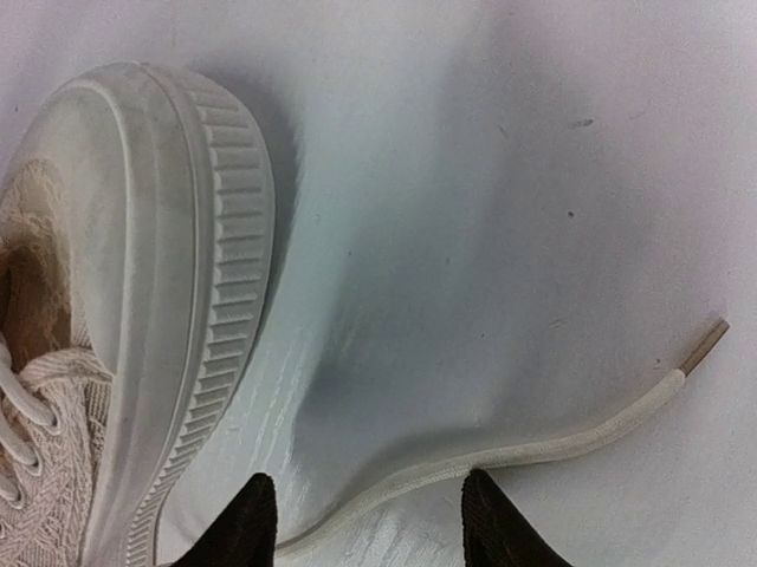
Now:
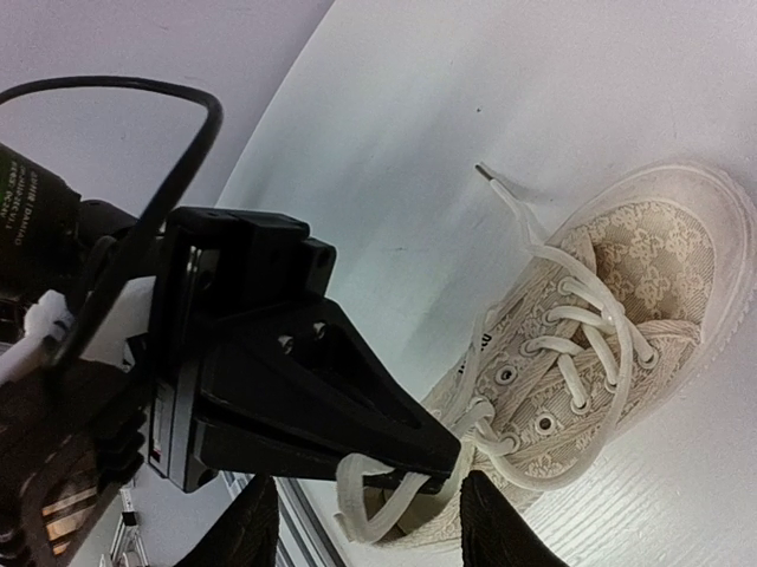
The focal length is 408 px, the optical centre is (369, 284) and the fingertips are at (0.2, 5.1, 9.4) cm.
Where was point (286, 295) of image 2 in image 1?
out of view
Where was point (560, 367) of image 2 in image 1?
out of view
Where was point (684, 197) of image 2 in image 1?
[47, 138]
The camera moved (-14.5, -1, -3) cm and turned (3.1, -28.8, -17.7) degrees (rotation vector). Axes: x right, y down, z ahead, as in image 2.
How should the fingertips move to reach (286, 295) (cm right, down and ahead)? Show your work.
Same point in image 1: out of view, so can't triangulate
Estimated depth ≈ 15.0 cm
Right of the camera = (x - centre x) * depth / focal length = (286 - 369) * 15.0 / 408 = -3.1 cm
Down from the camera = (y - centre y) * depth / focal length = (295 - 284) * 15.0 / 408 = 0.4 cm
Offset = (right, down, depth) - fingertips = (-3.1, 0.4, 15.0) - (0.2, 5.1, 9.4) = (-3.3, -4.7, 5.6) cm
If I closed now, would that point be between the fingertips? no
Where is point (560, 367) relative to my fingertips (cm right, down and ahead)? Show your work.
Same point in image 1: out of view, so can't triangulate
Estimated depth ≈ 14.4 cm
Right of the camera ≈ 7.4 cm
Down from the camera ≈ 3.2 cm
Offset = (right, down, depth) - fingertips = (7.4, 3.2, 14.4) - (0.2, 5.1, 9.4) = (7.2, -1.9, 5.0) cm
If I closed now, would that point be between the fingertips? no
